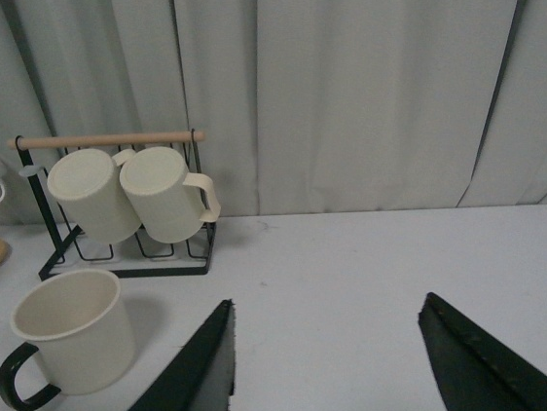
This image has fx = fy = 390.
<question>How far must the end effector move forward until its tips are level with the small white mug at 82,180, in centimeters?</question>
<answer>around 31.3 centimeters</answer>
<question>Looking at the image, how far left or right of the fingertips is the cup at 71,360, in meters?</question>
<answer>left 0.189 meters</answer>
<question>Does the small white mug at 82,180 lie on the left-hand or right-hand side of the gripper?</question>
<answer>left</answer>
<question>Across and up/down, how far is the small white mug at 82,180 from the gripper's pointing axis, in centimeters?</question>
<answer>left 22.7 centimeters, then down 10.9 centimeters</answer>
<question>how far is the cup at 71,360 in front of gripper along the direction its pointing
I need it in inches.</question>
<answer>around 5.9 inches</answer>
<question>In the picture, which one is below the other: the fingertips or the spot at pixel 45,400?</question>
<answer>the spot at pixel 45,400</answer>
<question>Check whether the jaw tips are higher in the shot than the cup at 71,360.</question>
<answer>yes</answer>
